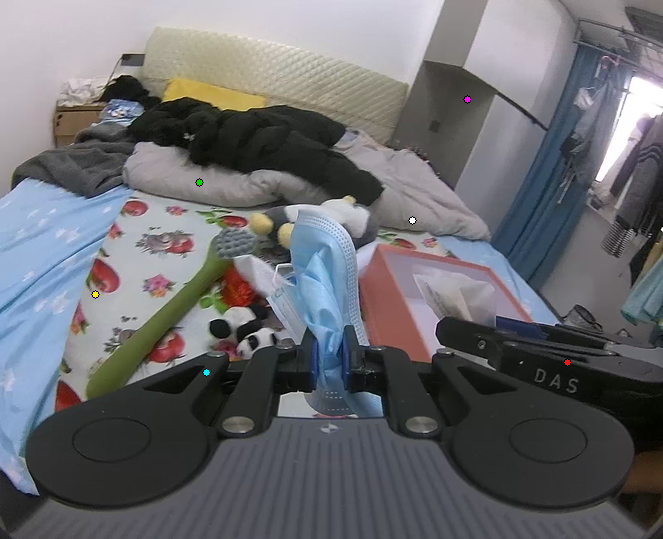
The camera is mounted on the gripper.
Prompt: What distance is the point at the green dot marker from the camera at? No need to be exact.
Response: About 0.75 m.

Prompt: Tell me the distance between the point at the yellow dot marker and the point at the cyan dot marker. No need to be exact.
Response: About 0.45 m.

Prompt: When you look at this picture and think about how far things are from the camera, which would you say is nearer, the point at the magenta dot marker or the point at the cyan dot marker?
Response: The point at the cyan dot marker.

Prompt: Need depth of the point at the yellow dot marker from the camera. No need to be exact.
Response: About 0.38 m.

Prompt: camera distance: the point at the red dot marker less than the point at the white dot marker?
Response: Yes.

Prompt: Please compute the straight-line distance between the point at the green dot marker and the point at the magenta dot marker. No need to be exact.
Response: About 2.08 m.

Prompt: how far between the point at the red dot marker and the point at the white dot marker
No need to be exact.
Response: About 0.92 m.

